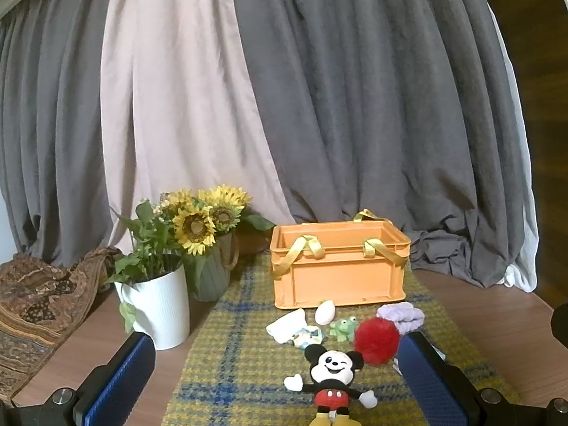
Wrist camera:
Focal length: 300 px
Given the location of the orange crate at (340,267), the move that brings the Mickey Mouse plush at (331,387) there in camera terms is 5.7 centimetres to the right, 14.6 centimetres up and 23.1 centimetres forward.
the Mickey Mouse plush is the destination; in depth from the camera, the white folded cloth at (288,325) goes closer
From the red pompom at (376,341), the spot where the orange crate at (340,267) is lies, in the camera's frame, 2.2 centimetres to the left, 10.4 centimetres up and 17.1 centimetres forward.
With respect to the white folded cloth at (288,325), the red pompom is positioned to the right in the frame.
